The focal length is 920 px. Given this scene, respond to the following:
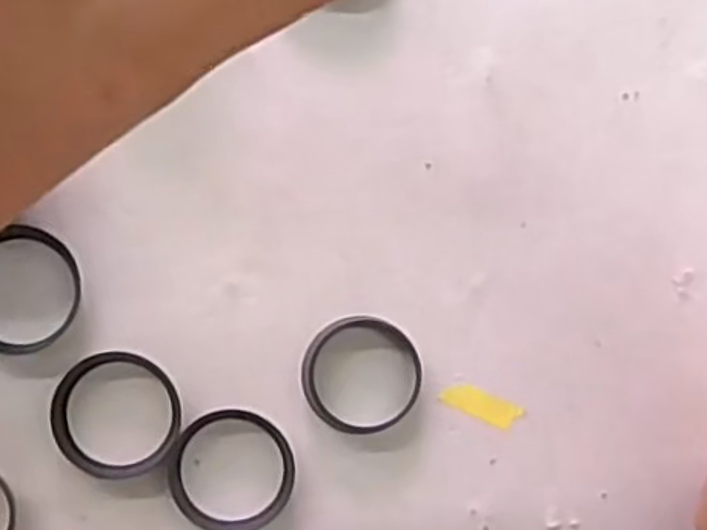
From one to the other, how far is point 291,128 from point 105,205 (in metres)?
0.072

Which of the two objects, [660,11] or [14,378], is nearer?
[14,378]

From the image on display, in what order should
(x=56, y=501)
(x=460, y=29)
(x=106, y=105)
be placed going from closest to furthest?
1. (x=106, y=105)
2. (x=56, y=501)
3. (x=460, y=29)

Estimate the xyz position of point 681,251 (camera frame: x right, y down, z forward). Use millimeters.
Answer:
(128, -5, 362)

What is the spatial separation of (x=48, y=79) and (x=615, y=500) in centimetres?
29.3

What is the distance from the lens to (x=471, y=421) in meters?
0.345

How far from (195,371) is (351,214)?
8.1 centimetres

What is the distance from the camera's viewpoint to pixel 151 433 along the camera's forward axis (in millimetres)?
327

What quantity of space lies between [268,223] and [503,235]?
0.292ft

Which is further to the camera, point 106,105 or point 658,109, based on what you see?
point 658,109

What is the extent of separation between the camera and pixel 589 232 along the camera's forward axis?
0.357 m

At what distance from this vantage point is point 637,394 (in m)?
0.354

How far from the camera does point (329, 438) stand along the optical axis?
336mm

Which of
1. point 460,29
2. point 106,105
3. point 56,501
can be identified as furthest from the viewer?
point 460,29

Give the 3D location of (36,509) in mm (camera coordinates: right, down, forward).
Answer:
(-113, 87, 321)

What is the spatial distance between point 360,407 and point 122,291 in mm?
96

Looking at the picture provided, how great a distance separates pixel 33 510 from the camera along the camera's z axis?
32.0 cm

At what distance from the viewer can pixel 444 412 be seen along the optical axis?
34.4 cm

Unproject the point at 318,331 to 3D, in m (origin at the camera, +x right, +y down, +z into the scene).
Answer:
(-0.013, 0.025, 0.340)

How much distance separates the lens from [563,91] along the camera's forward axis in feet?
1.185

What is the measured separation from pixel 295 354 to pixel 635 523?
0.149m

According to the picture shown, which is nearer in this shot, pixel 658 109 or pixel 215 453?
pixel 215 453

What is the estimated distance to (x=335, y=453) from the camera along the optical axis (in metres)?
0.335
